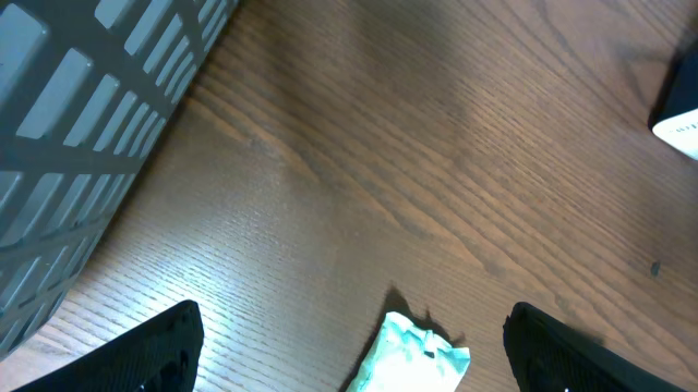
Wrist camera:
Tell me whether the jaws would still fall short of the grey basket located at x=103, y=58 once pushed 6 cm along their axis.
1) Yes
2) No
2) No
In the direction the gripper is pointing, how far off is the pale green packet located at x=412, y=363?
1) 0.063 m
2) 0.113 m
2) 0.113 m
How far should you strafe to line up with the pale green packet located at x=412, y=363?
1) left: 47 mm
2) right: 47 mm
2) right: 47 mm
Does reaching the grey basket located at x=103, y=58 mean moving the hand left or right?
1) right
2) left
2) left
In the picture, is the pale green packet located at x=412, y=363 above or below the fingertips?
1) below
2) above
1) below
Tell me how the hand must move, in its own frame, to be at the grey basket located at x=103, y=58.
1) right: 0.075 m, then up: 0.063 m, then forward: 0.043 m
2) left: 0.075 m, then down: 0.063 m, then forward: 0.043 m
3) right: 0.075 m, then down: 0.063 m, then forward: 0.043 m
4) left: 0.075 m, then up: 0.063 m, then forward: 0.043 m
4) left: 0.075 m, then up: 0.063 m, then forward: 0.043 m
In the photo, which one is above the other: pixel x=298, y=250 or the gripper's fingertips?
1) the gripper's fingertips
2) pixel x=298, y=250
2) pixel x=298, y=250
